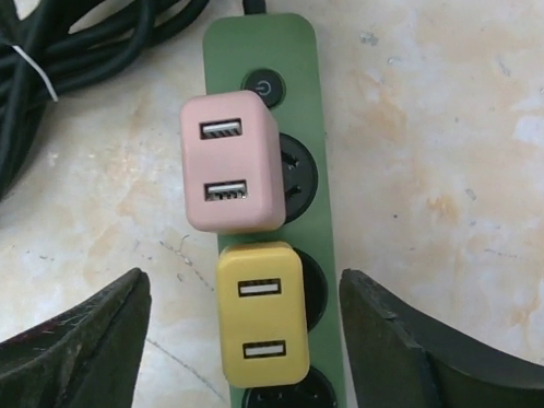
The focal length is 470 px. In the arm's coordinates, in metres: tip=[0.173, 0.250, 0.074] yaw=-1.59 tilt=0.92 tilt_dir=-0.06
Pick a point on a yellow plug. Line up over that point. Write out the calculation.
Yellow plug: at (261, 287)
Where the gripper would land: (247, 278)
Error right in the image ≈ 0.004 m
Error up in the image ≈ -0.001 m
Image right, in the arm's axes = (cos(yaw), sin(yaw)) = (cos(-1.59), sin(-1.59)) = (-0.019, -1.000)
Image up, in the arm's axes = (-sin(yaw), cos(yaw)) = (1.000, -0.019)
Move = error right * image right + error up * image up = 0.004 * (-0.019, -1.000) + (-0.001) * (1.000, -0.019) = (-0.001, -0.004) m
New position = tip + move = (0.173, 0.250) + (-0.001, -0.004) = (0.172, 0.246) m
Length of the move = sqrt((-0.001)^2 + (-0.004)^2) = 0.004 m
Already lined up (within 0.02 m)? 0.004 < 0.02, so yes
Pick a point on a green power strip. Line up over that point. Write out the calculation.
Green power strip: at (251, 43)
Where the gripper would land: (247, 278)
Error right in the image ≈ 0.002 m
Error up in the image ≈ 0.090 m
Image right, in the arm's axes = (cos(yaw), sin(yaw)) = (cos(-1.59), sin(-1.59)) = (-0.019, -1.000)
Image up, in the arm's axes = (-sin(yaw), cos(yaw)) = (1.000, -0.019)
Move = error right * image right + error up * image up = 0.002 * (-0.019, -1.000) + 0.090 * (1.000, -0.019) = (0.090, -0.004) m
New position = tip + move = (0.173, 0.250) + (0.090, -0.004) = (0.263, 0.246) m
Length of the move = sqrt(0.090^2 + (-0.004)^2) = 0.090 m
Already lined up (within 0.02 m)? 0.090 >= 0.02, so no
